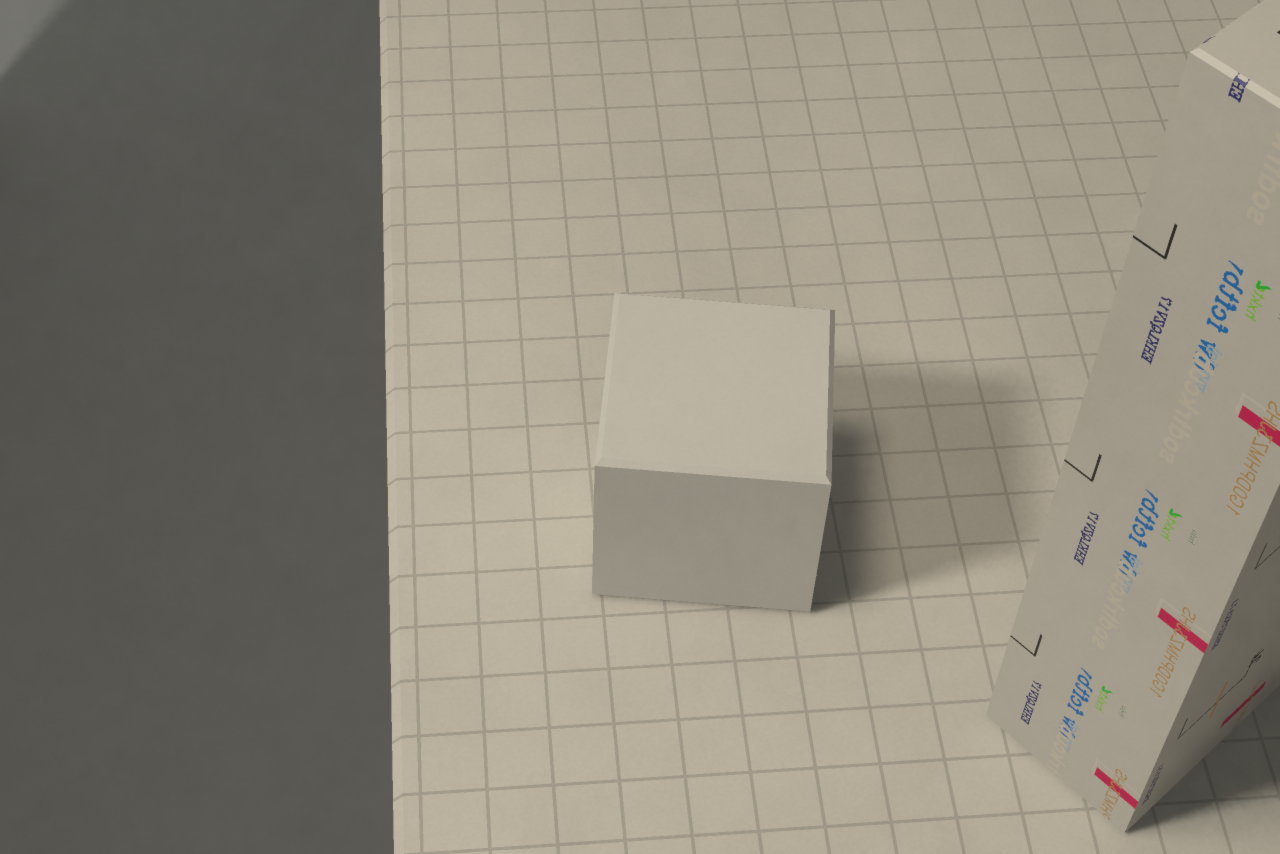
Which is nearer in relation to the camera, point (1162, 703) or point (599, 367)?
point (1162, 703)

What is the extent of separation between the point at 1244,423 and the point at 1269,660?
10.1 centimetres

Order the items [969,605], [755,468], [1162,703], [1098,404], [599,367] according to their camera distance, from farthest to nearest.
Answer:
[599,367] → [969,605] → [755,468] → [1162,703] → [1098,404]

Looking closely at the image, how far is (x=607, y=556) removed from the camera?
41.9cm

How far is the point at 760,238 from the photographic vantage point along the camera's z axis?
49.9 centimetres

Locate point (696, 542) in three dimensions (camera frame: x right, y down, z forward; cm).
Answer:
(1.1, 2.3, 41.3)

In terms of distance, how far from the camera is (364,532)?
1392mm

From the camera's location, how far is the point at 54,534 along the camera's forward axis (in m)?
1.383

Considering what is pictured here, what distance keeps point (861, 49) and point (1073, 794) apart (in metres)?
0.224

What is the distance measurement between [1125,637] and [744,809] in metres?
0.084

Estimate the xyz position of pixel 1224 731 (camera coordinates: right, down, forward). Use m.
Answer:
(0.116, 0.061, 0.409)

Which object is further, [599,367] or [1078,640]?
[599,367]

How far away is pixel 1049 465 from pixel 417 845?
6.48 inches

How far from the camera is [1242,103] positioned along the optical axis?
27.9 centimetres

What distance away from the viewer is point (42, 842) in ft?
4.065

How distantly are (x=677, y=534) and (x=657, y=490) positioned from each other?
0.048 feet

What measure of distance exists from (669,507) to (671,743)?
47mm

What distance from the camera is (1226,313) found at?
0.992ft

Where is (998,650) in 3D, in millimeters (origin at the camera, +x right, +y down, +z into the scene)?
(74, 46, 426)

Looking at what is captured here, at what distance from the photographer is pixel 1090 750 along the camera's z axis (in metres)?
0.393

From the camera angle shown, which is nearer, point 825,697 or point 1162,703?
point 1162,703

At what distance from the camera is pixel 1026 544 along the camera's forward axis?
443 millimetres

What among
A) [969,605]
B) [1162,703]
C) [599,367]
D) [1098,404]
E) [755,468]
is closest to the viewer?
[1098,404]
